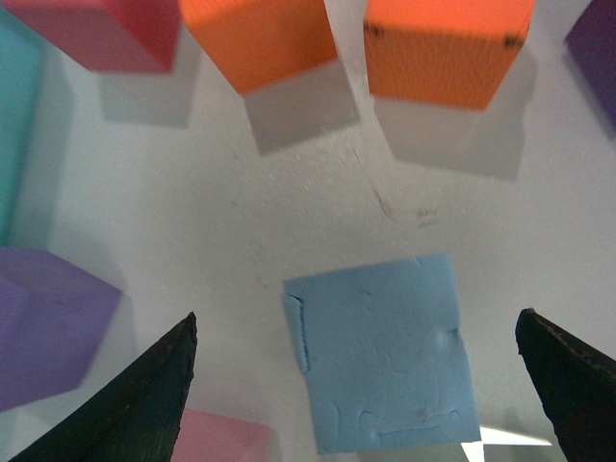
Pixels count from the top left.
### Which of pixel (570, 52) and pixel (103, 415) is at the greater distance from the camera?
Pixel (570, 52).

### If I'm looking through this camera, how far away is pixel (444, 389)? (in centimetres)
About 12.4 centimetres from the camera.

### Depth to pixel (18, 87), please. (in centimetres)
Roughly 24.4 centimetres from the viewpoint.

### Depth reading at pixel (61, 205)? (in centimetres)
24.3 centimetres from the camera.

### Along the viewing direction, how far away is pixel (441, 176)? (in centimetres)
It's roughly 19.8 centimetres from the lens.

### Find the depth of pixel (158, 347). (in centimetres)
8.5 centimetres, roughly.

